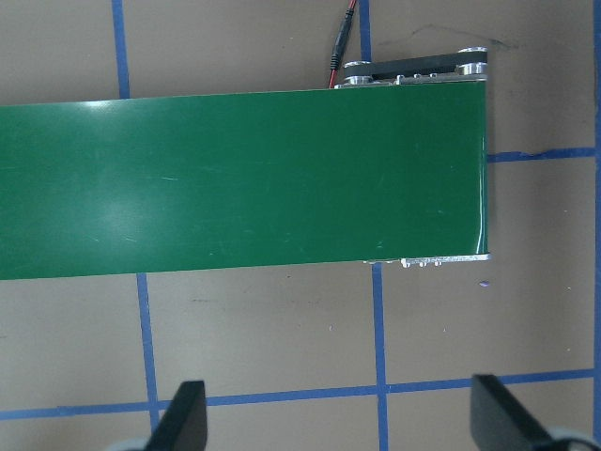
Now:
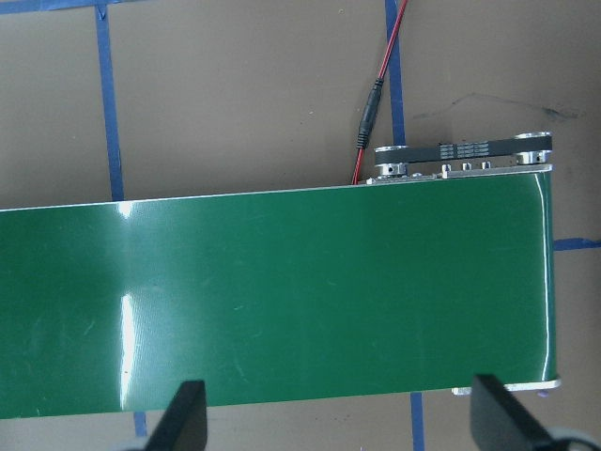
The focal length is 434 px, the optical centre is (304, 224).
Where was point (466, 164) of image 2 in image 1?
[416, 75]
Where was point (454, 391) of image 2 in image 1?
[402, 262]
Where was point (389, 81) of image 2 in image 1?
[358, 12]
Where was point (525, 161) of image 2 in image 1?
[465, 72]
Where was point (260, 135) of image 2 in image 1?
[248, 56]
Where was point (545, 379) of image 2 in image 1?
[478, 252]
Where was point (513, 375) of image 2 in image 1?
[452, 249]
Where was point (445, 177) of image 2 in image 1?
[398, 83]
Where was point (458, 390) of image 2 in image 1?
[406, 260]
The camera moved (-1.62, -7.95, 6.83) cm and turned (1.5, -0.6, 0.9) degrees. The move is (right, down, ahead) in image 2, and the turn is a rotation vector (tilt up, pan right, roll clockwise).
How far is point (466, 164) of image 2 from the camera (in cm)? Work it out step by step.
Match in image 1: (416, 75)
Lens distortion: small
Without the rotation = (416, 75) rotated by (-1.5, 0.6, -0.9) degrees = (418, 85)
Disparity in y = 85 - 164 = -79 px
Pixels from centre = 85 - 224 = -139 px
Depth = (focal length * move down - pixels from centre * move ahead) / disparity = (434 * (-7.95) - (-139) * 6.83) / (-79) = (-3450.3 - (-949.37)) / (-79) = -2500.93 / (-79) = 31.7 cm
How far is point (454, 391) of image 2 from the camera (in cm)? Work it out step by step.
Match in image 1: (402, 262)
Lens distortion: small
Without the rotation = (402, 262) rotated by (-1.5, 0.6, -0.9) degrees = (408, 272)
Disparity in y = 272 - 391 = -119 px
Pixels from centre = 272 - 224 = 48 px
Depth = (focal length * move down - pixels from centre * move ahead) / disparity = (434 * (-7.95) - 48 * 6.83) / (-119) = (-3450.3 - 327.84) / (-119) = -3778.14 / (-119) = 31.7 cm
